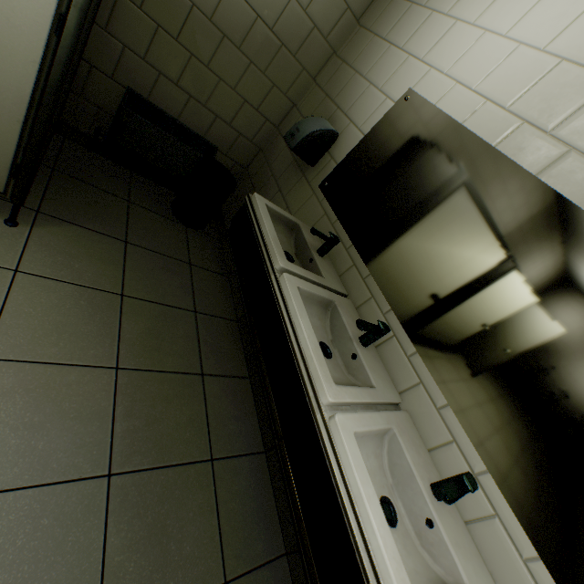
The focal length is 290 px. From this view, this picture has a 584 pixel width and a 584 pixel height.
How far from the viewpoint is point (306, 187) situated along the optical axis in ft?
7.47

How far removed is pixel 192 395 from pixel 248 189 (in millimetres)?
2021

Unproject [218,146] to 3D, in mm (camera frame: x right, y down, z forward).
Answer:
(-694, -1376, 2760)

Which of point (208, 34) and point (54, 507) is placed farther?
point (208, 34)

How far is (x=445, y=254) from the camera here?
140cm

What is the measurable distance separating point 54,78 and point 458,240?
188 centimetres

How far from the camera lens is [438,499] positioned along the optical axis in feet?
3.42

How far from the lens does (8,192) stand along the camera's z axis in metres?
1.48

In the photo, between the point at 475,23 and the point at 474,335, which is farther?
the point at 475,23

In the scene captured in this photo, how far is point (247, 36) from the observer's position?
220 centimetres

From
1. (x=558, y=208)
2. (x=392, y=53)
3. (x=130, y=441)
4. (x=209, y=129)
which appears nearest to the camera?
(x=558, y=208)

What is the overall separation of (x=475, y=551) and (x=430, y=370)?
624mm

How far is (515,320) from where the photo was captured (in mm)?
1143

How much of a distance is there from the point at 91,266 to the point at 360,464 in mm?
1845

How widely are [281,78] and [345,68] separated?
0.54 meters

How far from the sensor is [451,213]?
1.43m

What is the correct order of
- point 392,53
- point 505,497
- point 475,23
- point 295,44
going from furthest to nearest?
point 295,44
point 392,53
point 475,23
point 505,497

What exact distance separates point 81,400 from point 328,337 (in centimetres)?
119

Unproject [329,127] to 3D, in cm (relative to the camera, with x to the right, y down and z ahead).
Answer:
(28, -120, 213)

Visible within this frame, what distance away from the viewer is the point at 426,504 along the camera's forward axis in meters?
1.01

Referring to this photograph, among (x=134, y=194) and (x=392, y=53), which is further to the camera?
(x=134, y=194)

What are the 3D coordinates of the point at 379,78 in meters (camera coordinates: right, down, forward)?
(0.60, -1.48, 2.02)

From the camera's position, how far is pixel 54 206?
189 cm
